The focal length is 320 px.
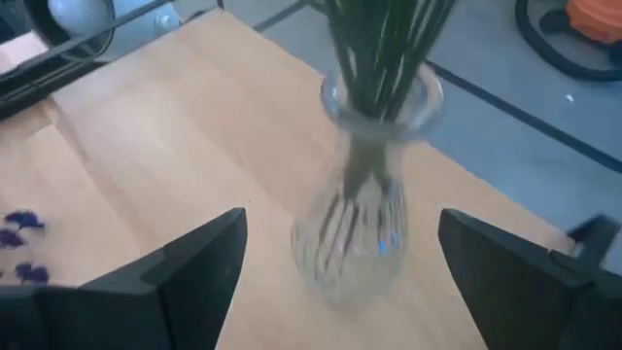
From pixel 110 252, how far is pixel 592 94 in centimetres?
232.2

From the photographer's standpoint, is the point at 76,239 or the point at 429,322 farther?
the point at 76,239

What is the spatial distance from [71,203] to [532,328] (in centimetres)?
48.0

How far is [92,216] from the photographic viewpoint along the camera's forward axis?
38.5 centimetres

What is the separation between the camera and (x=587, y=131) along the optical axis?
1601mm

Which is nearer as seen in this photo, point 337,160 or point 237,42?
point 337,160

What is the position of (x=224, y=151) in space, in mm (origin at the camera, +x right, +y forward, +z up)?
(-68, 249, 19)

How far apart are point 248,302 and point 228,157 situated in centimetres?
11.0

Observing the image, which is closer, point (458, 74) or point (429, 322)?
point (429, 322)

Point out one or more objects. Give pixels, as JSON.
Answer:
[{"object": "ribbed glass vase", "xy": [364, 203]}]

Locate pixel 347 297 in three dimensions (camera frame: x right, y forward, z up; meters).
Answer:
(0.023, 0.188, -0.074)

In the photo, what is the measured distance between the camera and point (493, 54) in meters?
1.89

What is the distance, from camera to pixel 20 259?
0.36 metres

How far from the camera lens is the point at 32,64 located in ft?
1.65

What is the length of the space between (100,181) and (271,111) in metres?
0.29

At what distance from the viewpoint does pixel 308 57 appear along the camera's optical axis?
172.9 centimetres

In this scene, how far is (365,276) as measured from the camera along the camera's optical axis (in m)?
0.20

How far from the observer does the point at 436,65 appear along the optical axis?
1854 millimetres
